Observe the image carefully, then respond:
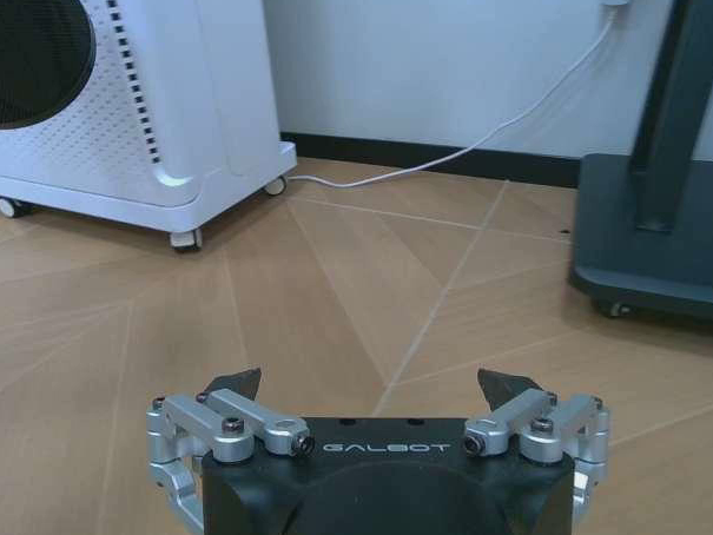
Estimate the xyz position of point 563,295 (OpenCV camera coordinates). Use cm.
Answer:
(27.8, 3.7, 62.4)

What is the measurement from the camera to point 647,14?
2.445 ft

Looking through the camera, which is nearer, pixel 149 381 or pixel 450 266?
pixel 149 381

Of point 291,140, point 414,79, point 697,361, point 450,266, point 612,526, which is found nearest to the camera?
point 612,526

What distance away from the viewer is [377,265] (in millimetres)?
710

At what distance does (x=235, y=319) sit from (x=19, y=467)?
27.0 centimetres

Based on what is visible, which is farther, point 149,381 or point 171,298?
point 171,298

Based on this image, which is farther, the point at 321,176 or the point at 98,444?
the point at 321,176

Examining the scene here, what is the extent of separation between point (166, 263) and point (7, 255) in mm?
310

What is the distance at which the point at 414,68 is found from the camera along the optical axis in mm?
948

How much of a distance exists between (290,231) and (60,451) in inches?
19.04

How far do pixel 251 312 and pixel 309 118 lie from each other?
64.7 cm

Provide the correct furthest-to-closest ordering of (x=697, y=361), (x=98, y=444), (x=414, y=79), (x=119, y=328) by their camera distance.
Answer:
(x=414, y=79)
(x=119, y=328)
(x=697, y=361)
(x=98, y=444)

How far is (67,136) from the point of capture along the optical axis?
0.703m

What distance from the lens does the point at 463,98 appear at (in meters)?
0.934

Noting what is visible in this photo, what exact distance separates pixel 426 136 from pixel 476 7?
10.19 inches

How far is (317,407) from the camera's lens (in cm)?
47.8

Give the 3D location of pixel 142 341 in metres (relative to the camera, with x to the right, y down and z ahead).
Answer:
(-0.274, 0.094, 0.582)

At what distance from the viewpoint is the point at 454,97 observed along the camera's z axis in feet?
3.086

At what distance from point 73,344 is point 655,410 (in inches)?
26.43

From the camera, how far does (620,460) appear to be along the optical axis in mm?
414

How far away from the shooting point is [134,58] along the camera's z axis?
1.917ft

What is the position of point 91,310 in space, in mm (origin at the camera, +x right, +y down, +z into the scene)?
(-376, 61, 644)
